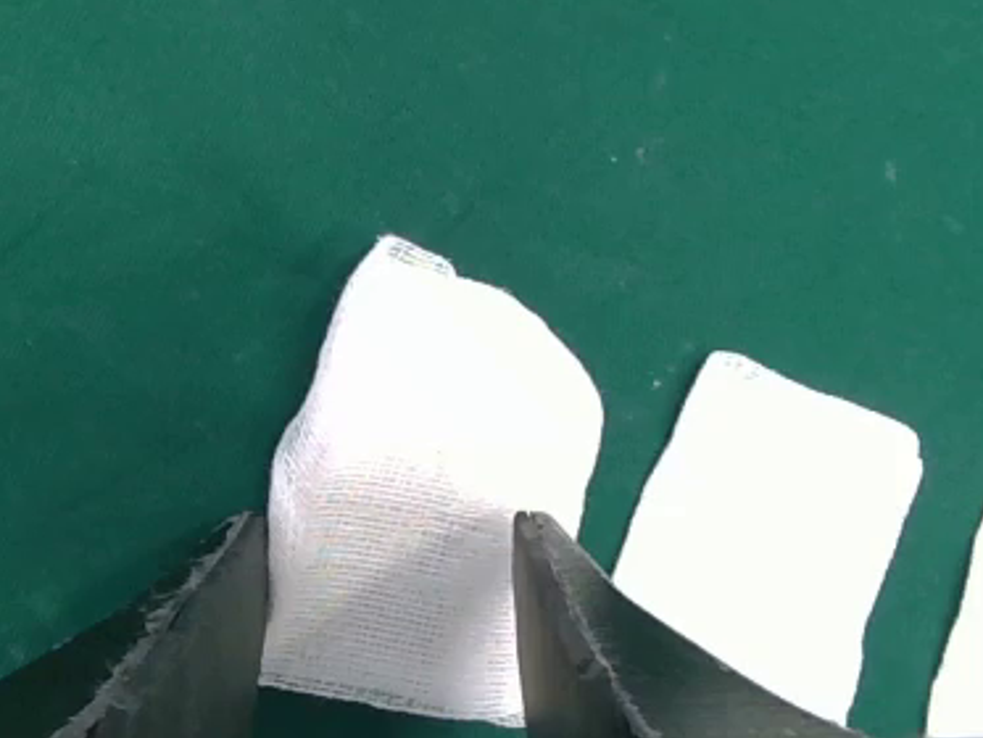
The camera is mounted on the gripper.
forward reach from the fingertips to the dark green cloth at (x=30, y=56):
0.04 meters
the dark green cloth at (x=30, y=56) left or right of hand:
Left
